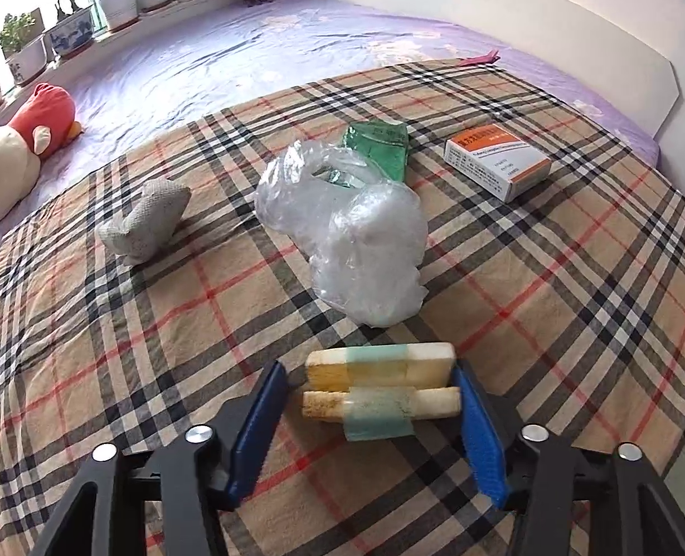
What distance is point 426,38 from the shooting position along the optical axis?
0.954 metres

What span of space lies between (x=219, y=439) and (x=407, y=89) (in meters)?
0.300

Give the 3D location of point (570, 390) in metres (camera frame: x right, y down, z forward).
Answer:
(0.092, 0.046, 0.112)

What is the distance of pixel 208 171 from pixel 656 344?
11.30 inches

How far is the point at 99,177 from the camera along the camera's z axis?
0.231m

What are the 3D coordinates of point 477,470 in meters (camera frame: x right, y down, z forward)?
(0.036, 0.053, 0.078)

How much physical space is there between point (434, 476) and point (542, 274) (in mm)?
106

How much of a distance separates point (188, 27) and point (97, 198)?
154.4 centimetres

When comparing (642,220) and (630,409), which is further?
(642,220)

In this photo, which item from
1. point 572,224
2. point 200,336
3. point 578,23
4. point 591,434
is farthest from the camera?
point 578,23

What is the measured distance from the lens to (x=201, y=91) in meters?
0.806

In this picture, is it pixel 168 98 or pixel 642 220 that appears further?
pixel 168 98

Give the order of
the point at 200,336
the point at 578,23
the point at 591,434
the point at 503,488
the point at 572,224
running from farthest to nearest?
the point at 578,23 → the point at 572,224 → the point at 200,336 → the point at 591,434 → the point at 503,488

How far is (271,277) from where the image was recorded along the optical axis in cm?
15.5

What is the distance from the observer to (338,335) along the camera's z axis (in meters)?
0.136

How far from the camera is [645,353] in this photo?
0.114 meters

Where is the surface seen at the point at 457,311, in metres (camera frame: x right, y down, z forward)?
(0.049, 0.014, 0.139)

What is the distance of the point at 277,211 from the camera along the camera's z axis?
0.118 m

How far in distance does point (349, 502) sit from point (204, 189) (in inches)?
7.45

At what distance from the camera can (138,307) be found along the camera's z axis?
0.151m

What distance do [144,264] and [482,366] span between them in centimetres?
17.6

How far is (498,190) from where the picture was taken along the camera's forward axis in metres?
0.173

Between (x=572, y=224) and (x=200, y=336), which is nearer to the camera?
(x=200, y=336)
